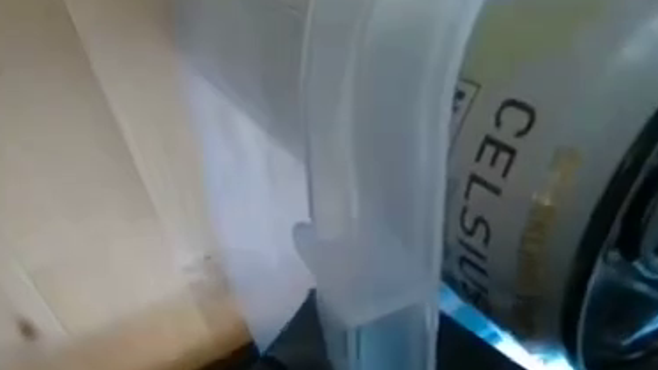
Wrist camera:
1. Relative to the camera, is the point at (588,234) farther off than the point at (172,57)? Reply YES or NO.
NO
2. how far away is the point at (632,160) from the point at (172,57)
(Unit: m)
about 0.151 meters
3. Give me the depth of the point at (413,41). (Unit: m)
about 0.080 meters
4. What's the 3D distance the point at (588,234) to the point at (413,41), in m?
about 0.034 meters
5. If you measured from the camera, how much farther would the point at (52,87) be than the point at (487,181), in m?
about 0.091 meters
6. How far away does the point at (632,160) sit from the point where this was shot, in m?
about 0.071 meters
